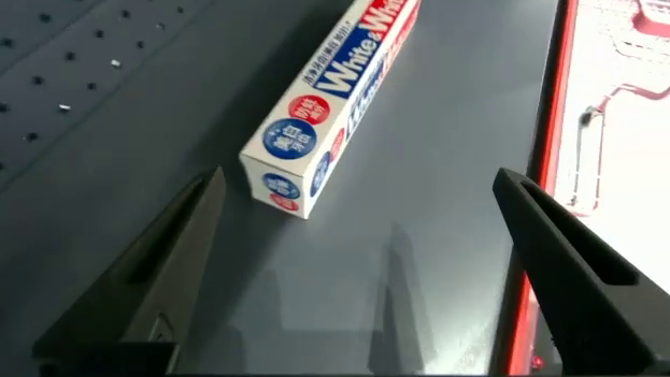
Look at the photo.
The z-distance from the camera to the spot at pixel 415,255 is 19 centimeters.
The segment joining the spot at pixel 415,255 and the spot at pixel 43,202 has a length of 23 centimeters.
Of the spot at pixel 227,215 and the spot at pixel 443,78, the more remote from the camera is the spot at pixel 443,78.
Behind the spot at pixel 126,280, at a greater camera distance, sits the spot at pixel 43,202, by 14 centimeters.
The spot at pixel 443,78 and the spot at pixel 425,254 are 15 centimeters apart.
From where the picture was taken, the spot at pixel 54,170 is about 24 centimeters away.
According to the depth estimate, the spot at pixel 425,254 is 19 centimeters from the camera.
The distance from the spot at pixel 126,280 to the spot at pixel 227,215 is 13 centimeters.
